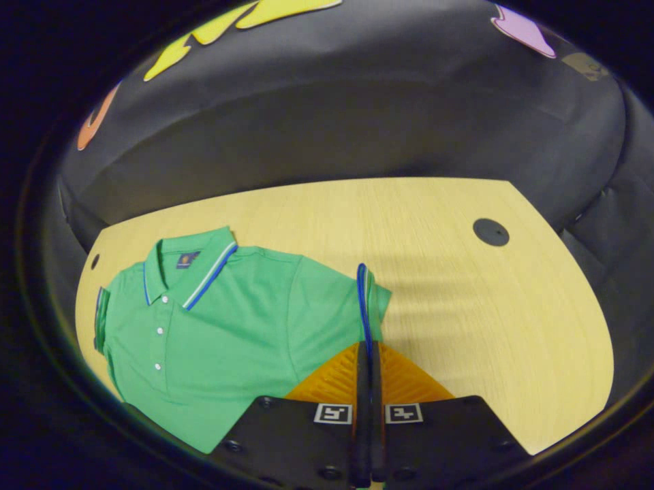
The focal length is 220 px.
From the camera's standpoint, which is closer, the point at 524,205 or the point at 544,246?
the point at 544,246

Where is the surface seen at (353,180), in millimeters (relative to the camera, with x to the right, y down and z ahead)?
(41, -124, 350)

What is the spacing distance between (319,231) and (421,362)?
0.198 m

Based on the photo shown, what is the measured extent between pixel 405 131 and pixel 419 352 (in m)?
0.322

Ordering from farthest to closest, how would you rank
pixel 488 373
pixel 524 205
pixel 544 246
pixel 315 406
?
1. pixel 524 205
2. pixel 544 246
3. pixel 488 373
4. pixel 315 406

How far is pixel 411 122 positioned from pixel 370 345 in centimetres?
32.0

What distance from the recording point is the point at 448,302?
0.571 feet

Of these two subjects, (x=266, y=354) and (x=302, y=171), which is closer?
(x=266, y=354)

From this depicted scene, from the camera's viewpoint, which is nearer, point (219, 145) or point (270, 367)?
point (270, 367)

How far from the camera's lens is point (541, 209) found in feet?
1.071

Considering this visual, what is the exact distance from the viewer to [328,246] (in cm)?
24.7

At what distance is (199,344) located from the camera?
0.171 meters

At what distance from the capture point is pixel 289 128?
0.270 meters

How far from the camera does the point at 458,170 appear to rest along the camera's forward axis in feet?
1.048

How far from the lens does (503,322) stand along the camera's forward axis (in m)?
0.144

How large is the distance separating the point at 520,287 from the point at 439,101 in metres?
0.304

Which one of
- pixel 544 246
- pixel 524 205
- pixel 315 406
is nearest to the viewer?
pixel 315 406

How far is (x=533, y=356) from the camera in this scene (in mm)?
106

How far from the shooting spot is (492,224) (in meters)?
0.239

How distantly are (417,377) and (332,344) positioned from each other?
92 millimetres

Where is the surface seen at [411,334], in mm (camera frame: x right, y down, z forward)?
(69, 87, 160)

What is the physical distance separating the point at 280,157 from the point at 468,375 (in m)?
0.387

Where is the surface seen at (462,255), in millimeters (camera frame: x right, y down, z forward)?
(151, 13, 210)
